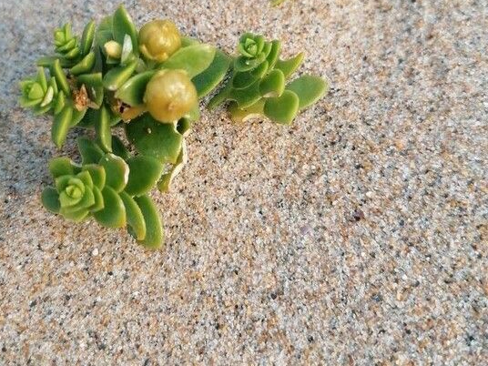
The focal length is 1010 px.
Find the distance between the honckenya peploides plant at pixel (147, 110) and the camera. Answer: I'd estimate 17.0 centimeters.
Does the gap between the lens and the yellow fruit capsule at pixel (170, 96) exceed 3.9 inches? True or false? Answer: true
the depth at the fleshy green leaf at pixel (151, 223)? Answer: The depth is 16.9 centimeters.
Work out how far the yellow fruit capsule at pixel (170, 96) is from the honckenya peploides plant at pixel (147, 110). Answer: It's about 1.0 centimeters.
